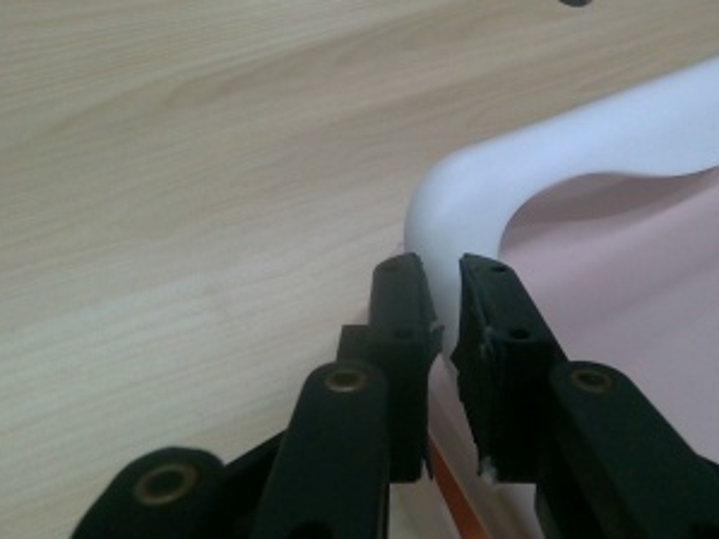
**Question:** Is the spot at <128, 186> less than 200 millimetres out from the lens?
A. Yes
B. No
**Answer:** B. No

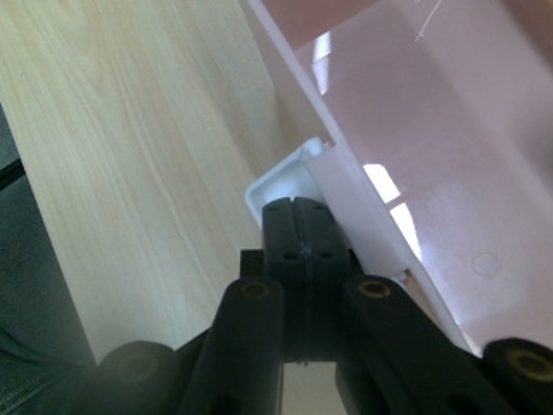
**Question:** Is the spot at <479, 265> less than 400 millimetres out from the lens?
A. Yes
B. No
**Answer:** A. Yes

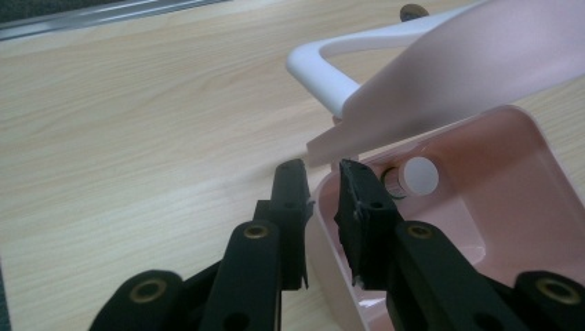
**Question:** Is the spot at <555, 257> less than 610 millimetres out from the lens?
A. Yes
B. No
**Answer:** A. Yes

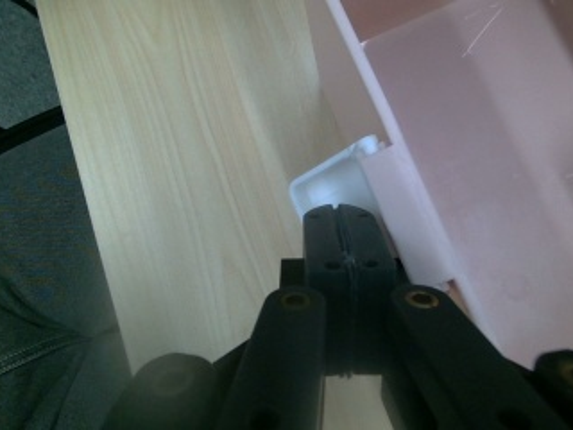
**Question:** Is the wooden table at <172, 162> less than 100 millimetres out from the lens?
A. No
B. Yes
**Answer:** A. No

